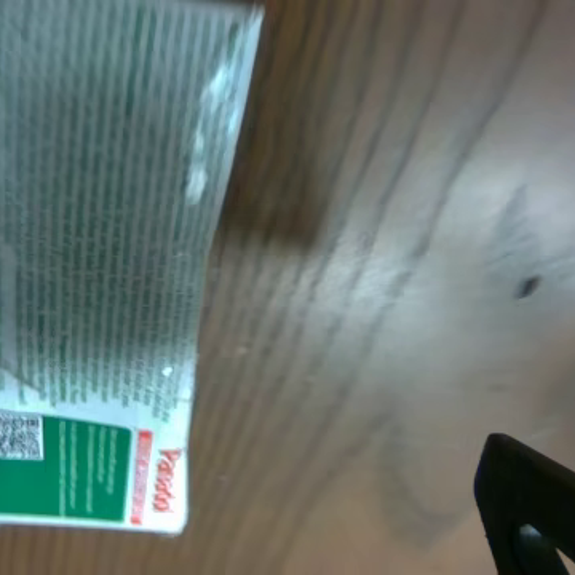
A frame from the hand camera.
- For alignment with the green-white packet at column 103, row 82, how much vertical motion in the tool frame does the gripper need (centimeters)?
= up: 6.6
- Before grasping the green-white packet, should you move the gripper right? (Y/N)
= N
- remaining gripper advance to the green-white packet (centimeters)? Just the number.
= 1.7
